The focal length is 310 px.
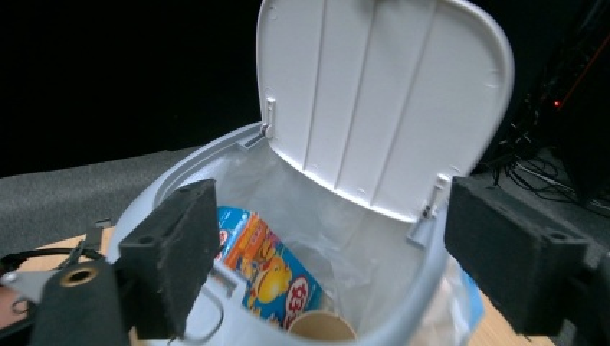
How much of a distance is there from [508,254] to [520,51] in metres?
1.471

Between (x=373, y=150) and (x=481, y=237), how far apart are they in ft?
0.479

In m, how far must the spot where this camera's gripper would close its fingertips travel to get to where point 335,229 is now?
0.199

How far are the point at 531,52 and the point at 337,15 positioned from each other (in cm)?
140.5

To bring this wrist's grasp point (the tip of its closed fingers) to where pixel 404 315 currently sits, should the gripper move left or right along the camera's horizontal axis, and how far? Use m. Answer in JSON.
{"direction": "right", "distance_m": 0.041}

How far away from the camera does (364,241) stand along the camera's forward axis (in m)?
0.287

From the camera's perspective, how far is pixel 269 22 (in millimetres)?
220

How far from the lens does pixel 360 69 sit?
0.197 meters

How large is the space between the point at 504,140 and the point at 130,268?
189.6cm

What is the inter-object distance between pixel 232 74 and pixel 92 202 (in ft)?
2.594

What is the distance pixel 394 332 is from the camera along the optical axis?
5.83 inches

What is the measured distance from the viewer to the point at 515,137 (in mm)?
1653

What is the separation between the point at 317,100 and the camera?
0.756 feet

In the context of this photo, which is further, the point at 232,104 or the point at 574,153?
the point at 574,153

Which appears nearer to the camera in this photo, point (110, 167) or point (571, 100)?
point (110, 167)

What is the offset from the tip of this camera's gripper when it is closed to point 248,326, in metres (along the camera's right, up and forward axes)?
(-0.034, -0.063, 0.029)

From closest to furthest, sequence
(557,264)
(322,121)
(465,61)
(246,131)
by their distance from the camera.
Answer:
(557,264) < (465,61) < (322,121) < (246,131)

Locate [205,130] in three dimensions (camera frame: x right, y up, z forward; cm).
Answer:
(-46.2, 19.6, 145.4)

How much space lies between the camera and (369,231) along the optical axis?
279 mm

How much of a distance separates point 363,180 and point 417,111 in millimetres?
70

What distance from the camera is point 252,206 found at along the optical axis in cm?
30.8

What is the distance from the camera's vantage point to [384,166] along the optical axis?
222 millimetres

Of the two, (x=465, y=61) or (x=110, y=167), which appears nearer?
(x=465, y=61)

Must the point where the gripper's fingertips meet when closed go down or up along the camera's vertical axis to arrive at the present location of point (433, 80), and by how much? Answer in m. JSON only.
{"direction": "up", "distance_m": 0.058}

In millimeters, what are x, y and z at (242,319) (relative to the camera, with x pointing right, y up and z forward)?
(-29, -67, 143)

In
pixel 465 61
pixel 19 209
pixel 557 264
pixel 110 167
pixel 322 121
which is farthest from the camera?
pixel 110 167

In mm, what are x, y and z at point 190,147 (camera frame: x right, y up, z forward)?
(-544, 119, 1493)
